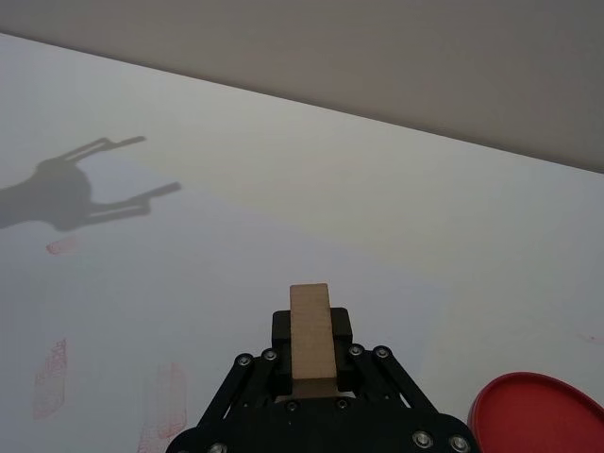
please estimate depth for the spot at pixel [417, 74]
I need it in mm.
Close to 336 millimeters.
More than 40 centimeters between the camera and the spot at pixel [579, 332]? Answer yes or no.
No
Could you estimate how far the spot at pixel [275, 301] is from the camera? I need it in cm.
It's 21.5 centimeters away.
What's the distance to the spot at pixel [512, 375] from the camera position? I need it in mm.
About 171 millimeters from the camera.
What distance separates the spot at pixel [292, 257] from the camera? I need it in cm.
Its depth is about 23.7 centimeters.
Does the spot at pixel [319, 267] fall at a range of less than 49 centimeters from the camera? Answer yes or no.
Yes
